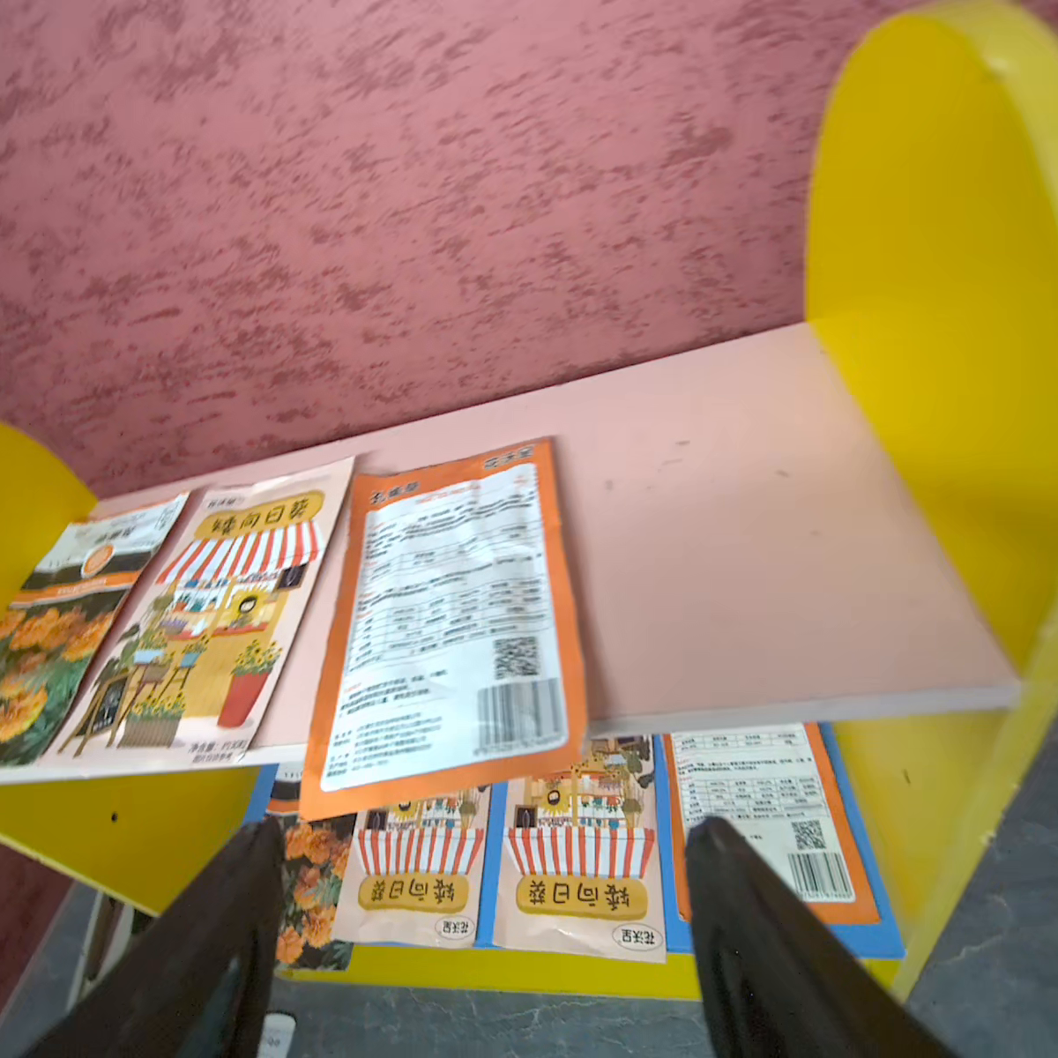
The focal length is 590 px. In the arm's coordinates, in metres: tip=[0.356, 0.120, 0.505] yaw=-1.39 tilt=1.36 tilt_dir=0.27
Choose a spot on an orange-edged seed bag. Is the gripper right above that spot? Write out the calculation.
Orange-edged seed bag: pixel (455, 622)
Where the gripper would land: (600, 1009)
Offset right in the picture ~ -0.040 m
Offset up in the picture ~ 0.121 m
Picture right, in the arm's axes = (cos(yaw), sin(yaw)) = (cos(-1.39), sin(-1.39)) = (0.180, -0.984)
Picture up, in the arm's axes = (-sin(yaw), cos(yaw)) = (0.984, 0.180)
Move = offset right * picture right + offset up * picture up = -0.040 * (0.180, -0.984) + 0.121 * (0.984, 0.180) = (0.112, 0.061) m
Goal = tip + move = (0.356, 0.120) + (0.112, 0.061) = (0.468, 0.181) m
Distance to move = sqrt(0.112**2 + 0.061**2) = 0.128 m
Lined up (within 0.02 m)? 0.128 >= 0.02, so no
